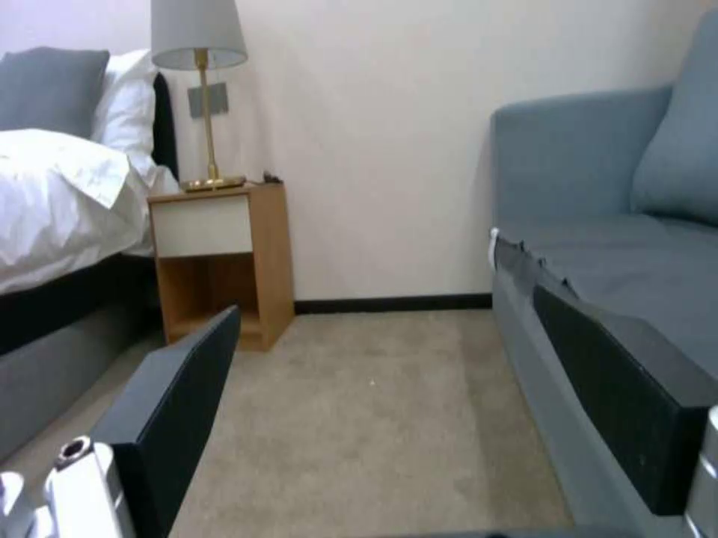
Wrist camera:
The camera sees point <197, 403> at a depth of 4 inches.
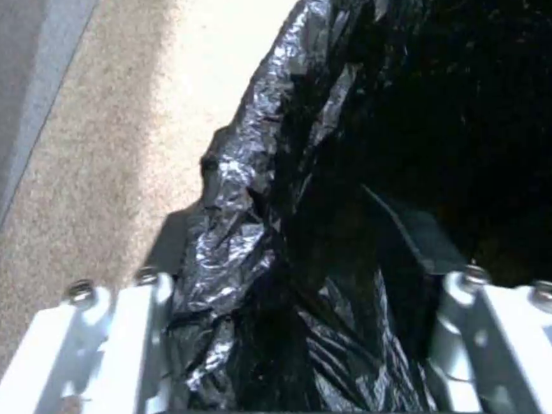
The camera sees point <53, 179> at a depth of 14 inches.
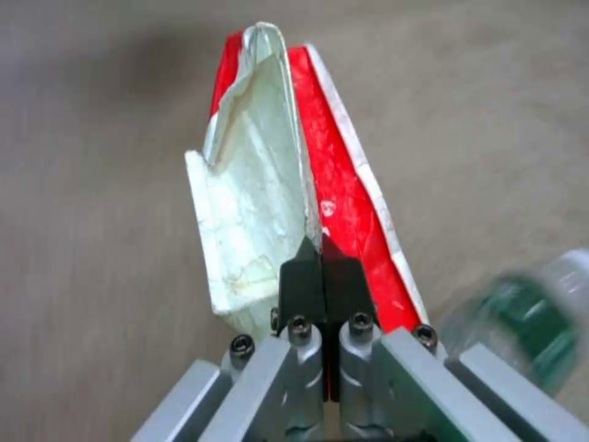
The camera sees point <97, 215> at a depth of 11 inches.
